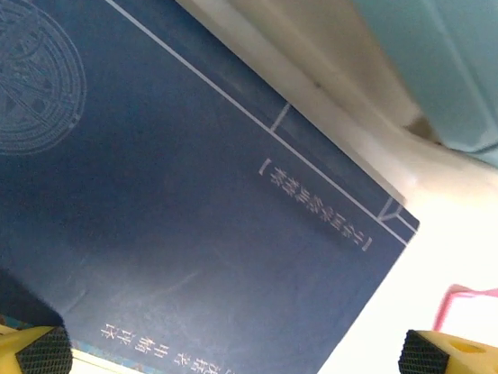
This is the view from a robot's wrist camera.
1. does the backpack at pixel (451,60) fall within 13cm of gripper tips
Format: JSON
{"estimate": true}
